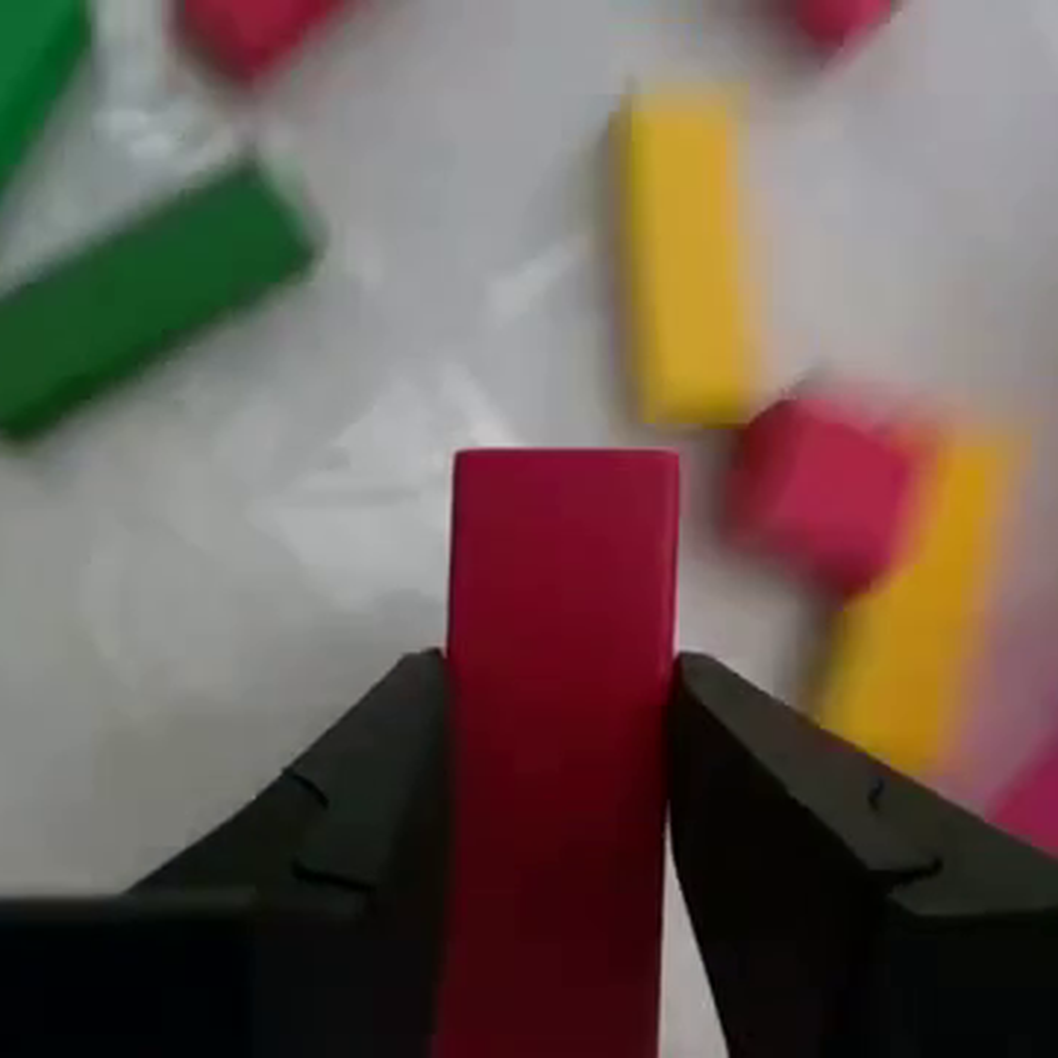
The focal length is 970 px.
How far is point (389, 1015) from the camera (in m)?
0.061
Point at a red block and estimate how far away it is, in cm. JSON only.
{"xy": [562, 577], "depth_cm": 9.9}
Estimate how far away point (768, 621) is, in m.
0.209
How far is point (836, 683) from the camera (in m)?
0.191
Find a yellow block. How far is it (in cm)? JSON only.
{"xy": [680, 145], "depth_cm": 20.8}
